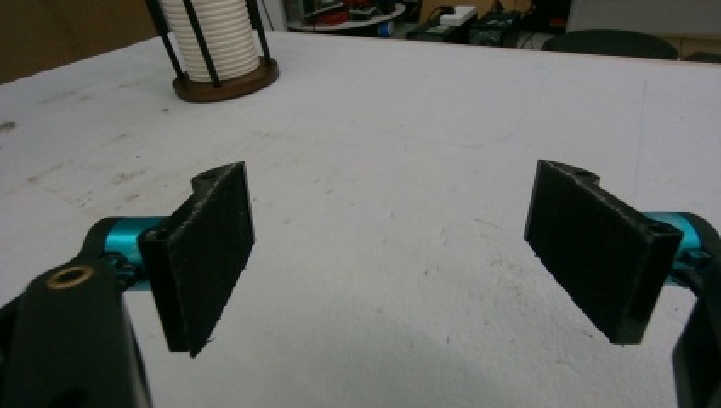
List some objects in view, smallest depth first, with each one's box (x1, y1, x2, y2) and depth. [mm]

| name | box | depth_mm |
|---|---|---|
| stack of white cups | [160, 0, 260, 82] | 330 |
| dark round stool | [542, 29, 678, 60] | 980 |
| black electronic device | [406, 17, 478, 44] | 1524 |
| black electronic device | [468, 12, 522, 48] | 1527 |

